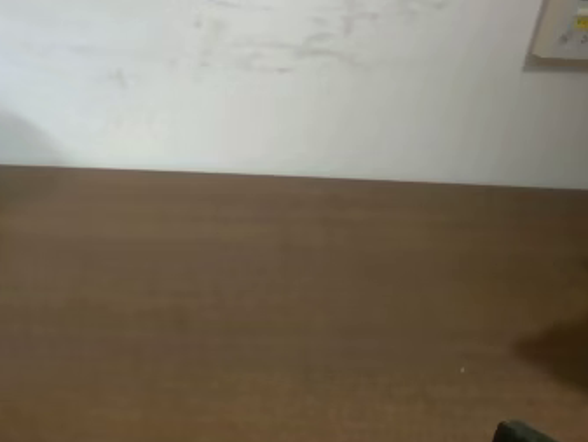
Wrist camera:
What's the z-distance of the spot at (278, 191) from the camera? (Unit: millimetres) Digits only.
600
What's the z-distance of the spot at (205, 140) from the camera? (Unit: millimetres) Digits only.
610
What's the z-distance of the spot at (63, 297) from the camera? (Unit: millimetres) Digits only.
395
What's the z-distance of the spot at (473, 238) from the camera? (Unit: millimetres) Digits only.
555
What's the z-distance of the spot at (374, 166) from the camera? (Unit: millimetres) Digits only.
650
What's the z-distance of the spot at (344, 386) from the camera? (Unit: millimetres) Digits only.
355
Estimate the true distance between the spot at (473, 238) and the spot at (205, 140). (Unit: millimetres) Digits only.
287
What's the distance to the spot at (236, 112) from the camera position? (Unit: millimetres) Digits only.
600
